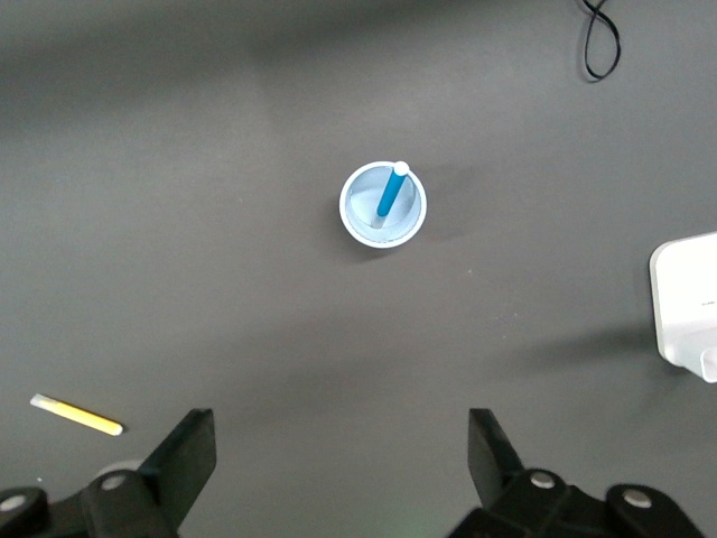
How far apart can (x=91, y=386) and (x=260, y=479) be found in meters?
0.282

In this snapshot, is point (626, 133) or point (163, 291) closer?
point (626, 133)

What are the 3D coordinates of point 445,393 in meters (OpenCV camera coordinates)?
(0.117, 0.172, 0.604)

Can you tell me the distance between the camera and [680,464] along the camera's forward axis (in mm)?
616

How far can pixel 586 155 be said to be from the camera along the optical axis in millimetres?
529

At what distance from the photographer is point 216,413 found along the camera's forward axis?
624 mm

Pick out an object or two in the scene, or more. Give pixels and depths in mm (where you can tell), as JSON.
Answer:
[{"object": "blue cup", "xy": [361, 220]}, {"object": "blue marker", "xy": [390, 193], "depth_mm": 460}]

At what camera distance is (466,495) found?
2.096 ft

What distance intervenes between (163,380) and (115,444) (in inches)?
5.32

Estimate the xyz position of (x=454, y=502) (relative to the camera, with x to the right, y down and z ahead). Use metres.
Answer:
(0.138, 0.346, 0.642)

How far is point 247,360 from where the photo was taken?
23.78 inches

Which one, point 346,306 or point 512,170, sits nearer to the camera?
point 512,170

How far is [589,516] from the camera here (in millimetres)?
98

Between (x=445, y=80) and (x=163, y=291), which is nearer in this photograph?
(x=445, y=80)

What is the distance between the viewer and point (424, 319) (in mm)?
582

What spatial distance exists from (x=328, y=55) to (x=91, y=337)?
1.637ft

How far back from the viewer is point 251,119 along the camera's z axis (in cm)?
53.4

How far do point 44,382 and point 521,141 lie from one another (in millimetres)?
738
